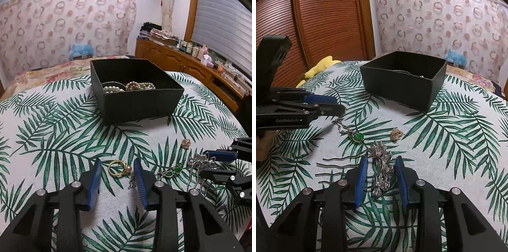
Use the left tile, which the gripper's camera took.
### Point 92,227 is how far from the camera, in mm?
83

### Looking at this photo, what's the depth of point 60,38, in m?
1.243

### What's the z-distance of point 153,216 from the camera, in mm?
99

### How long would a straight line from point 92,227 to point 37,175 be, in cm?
9.0

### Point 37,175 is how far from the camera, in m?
0.106

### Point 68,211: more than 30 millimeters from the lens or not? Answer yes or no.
yes

